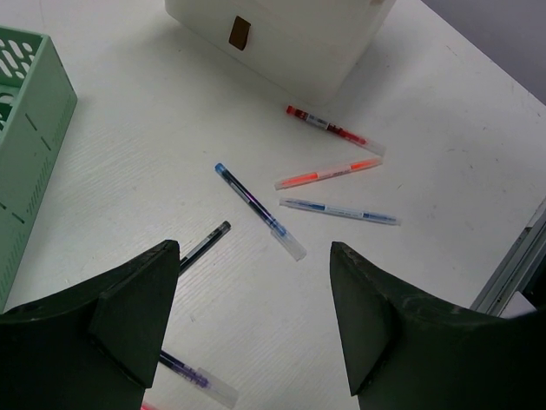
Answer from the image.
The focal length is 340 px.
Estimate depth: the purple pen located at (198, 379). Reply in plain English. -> The purple pen located at (198, 379) sits 30.4 cm from the camera.
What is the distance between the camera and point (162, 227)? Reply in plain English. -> From the lens, point (162, 227) is about 35.5 cm away.
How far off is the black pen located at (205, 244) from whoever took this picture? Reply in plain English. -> Relative to the camera, the black pen located at (205, 244) sits at a depth of 35.1 cm.
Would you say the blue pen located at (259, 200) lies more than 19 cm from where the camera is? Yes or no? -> yes
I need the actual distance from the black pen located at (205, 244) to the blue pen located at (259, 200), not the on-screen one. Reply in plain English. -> A straight line from the black pen located at (205, 244) to the blue pen located at (259, 200) would be 8.2 cm long.
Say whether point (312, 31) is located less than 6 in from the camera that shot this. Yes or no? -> no
